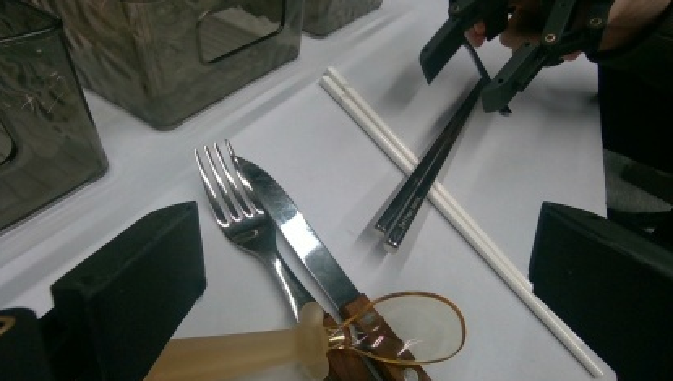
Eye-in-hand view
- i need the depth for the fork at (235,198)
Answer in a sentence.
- The fork at (235,198) appears at a camera distance of 0.182 m.
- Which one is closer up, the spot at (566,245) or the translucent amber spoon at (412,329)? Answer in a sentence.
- When the spot at (566,245) and the translucent amber spoon at (412,329) are compared by distance to the camera, the closer is the spot at (566,245).
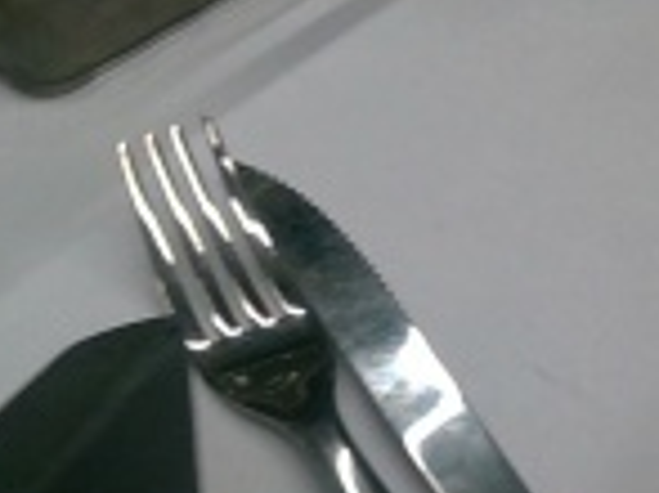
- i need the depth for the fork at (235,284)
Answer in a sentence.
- The fork at (235,284) appears at a camera distance of 0.188 m.
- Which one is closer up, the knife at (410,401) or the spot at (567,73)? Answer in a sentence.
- When the knife at (410,401) and the spot at (567,73) are compared by distance to the camera, the closer is the knife at (410,401).
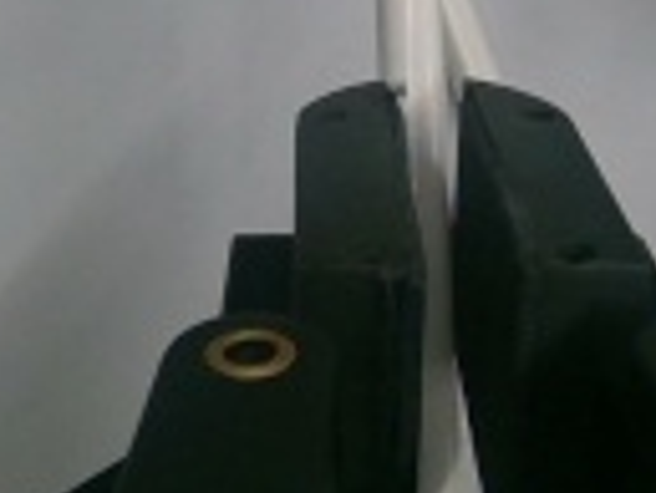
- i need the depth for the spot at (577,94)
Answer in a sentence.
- The spot at (577,94) appears at a camera distance of 0.179 m.
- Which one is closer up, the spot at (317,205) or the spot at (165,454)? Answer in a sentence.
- When the spot at (317,205) and the spot at (165,454) are compared by distance to the camera, the closer is the spot at (165,454).
